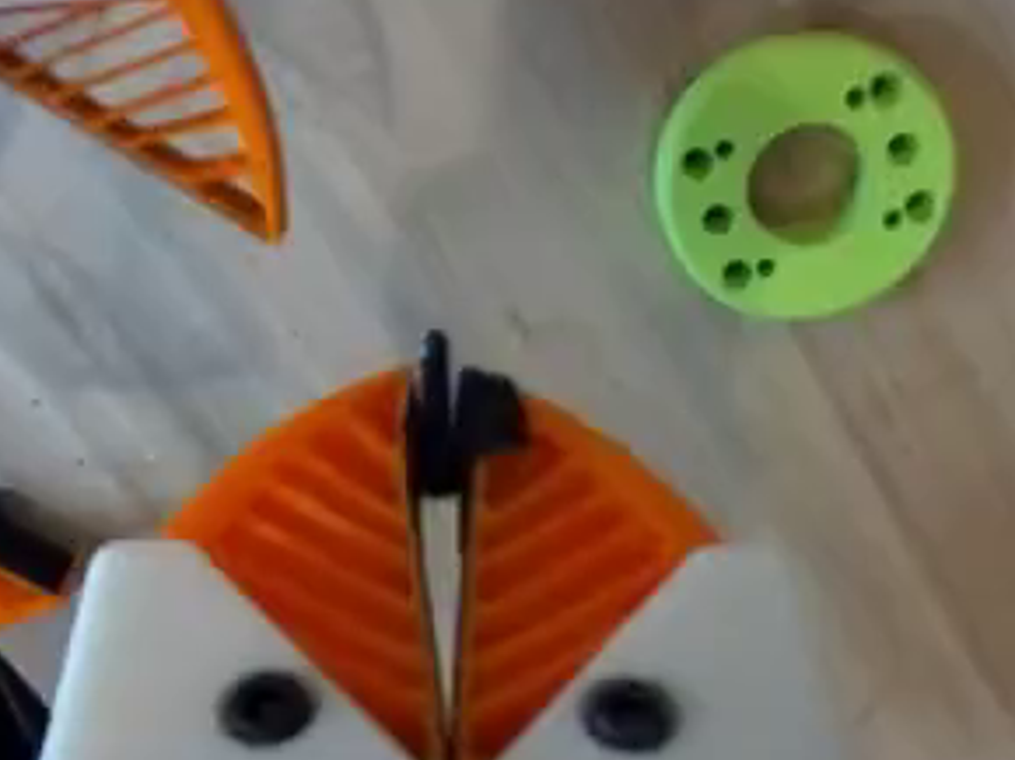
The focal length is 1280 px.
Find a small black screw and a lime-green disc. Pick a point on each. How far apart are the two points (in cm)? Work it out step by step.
Small black screw: at (628, 709), depth ~ 13.8 cm
Lime-green disc: at (813, 78), depth ~ 38.3 cm
Difference in the image plane ~ 16.0 cm
Depth difference = 38.3 - 13.8 = 24.5 cm
Straight-line distance = sqrt(difference in the image plane**2 + depth difference**2) = sqrt(16.0**2 + 24.5**2) = 29.3 cm
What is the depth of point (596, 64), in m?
0.401
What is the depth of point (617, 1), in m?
0.394
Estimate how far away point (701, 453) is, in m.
0.448
